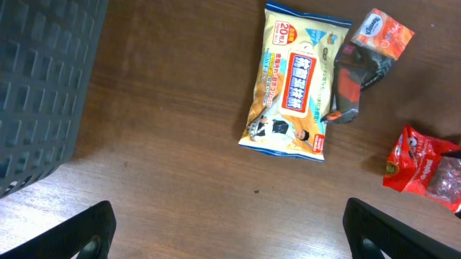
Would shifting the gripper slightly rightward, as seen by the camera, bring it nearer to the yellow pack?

yes

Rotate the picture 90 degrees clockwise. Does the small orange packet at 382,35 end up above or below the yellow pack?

below

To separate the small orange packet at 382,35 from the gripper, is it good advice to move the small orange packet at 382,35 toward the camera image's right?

yes

